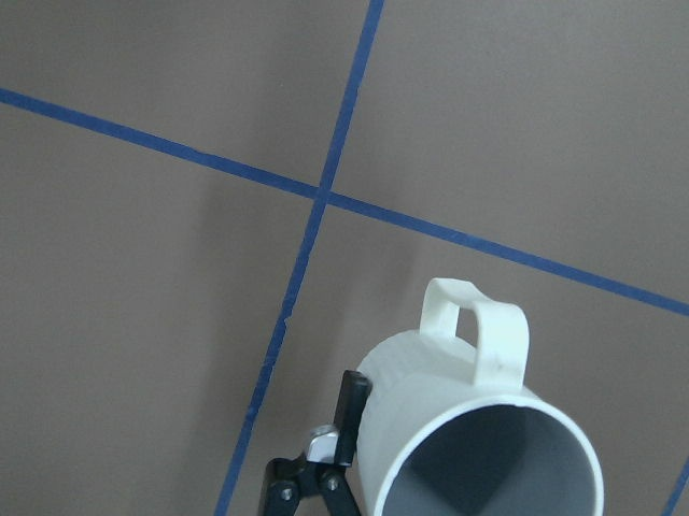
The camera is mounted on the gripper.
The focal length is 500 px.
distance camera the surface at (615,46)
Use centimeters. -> 37.9 cm
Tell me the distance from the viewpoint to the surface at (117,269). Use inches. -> 15.0 in
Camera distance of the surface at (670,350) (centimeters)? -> 42.6 cm
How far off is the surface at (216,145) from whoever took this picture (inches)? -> 14.6 in
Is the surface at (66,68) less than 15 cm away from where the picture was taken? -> no
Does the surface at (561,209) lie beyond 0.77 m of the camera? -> no
